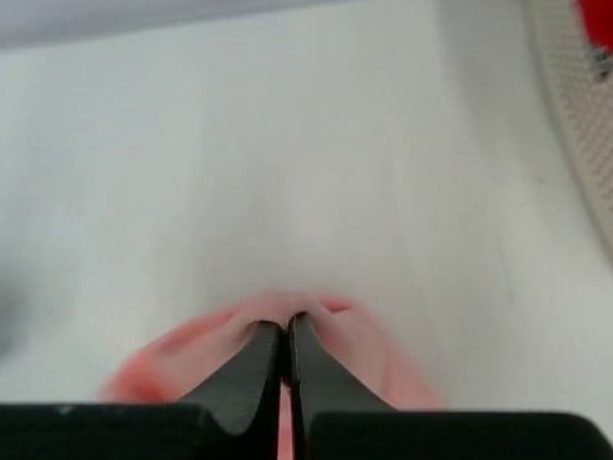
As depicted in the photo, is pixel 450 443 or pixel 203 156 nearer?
pixel 450 443

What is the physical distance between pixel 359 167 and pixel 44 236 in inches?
12.37

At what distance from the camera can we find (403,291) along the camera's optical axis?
400mm

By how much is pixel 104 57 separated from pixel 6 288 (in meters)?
0.279

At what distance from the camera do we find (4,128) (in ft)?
1.776

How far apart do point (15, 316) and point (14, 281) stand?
36 millimetres

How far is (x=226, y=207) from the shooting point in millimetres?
457

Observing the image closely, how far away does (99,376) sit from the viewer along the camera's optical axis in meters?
0.408

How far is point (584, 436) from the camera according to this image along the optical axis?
3.3 cm

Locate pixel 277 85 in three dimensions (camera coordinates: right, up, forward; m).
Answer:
(-0.030, 0.145, 0.505)

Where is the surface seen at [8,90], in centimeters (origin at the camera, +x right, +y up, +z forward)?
(-34.6, 16.1, 56.3)

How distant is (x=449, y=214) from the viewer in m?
0.421

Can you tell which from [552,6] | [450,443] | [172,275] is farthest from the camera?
[172,275]

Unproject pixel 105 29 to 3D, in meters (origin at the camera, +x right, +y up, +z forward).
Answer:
(-0.233, 0.233, 0.573)

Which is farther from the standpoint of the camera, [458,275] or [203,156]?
[203,156]

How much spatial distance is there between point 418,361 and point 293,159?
21.4 centimetres

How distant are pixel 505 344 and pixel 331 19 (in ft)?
1.208

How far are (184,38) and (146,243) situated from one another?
246mm

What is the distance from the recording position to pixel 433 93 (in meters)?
0.473

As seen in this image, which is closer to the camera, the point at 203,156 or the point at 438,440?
the point at 438,440

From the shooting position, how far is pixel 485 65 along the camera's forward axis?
0.476 m

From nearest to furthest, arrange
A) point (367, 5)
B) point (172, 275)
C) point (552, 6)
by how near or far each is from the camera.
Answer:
1. point (552, 6)
2. point (172, 275)
3. point (367, 5)

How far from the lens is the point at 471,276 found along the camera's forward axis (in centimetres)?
39.6
